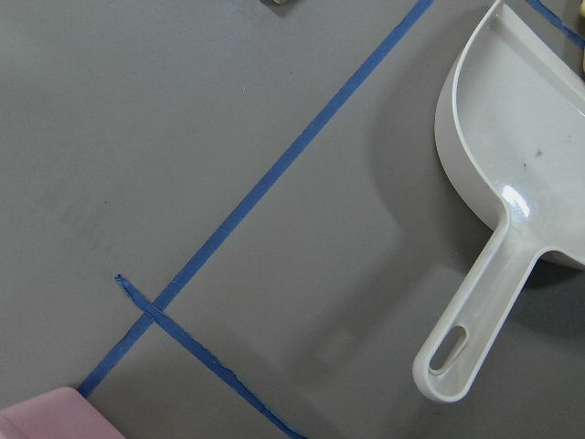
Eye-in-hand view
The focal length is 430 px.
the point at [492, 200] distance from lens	28.8 centimetres
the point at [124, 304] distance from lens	30.5 centimetres
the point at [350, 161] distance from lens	33.2 centimetres
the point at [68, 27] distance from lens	32.5 centimetres
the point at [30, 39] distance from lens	32.2 centimetres
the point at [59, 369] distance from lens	29.7 centimetres
